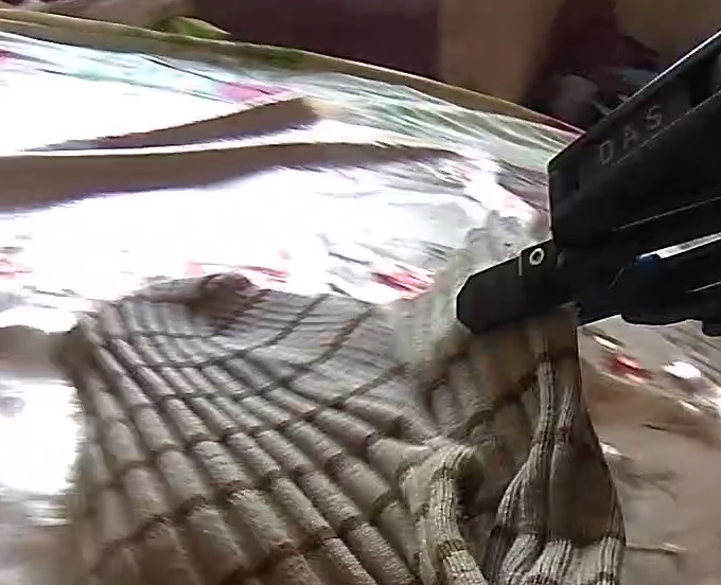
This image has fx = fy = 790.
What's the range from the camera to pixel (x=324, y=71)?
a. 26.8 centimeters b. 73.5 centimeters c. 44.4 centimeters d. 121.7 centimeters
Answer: d
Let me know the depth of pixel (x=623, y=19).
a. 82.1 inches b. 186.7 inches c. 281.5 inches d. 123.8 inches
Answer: a
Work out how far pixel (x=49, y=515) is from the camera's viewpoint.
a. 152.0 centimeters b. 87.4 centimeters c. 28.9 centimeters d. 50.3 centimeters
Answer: c
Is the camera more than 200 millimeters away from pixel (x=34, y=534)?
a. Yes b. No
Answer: a
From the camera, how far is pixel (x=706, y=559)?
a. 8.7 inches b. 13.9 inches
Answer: b
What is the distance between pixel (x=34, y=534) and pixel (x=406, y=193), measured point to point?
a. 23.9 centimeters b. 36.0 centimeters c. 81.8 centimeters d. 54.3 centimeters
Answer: d
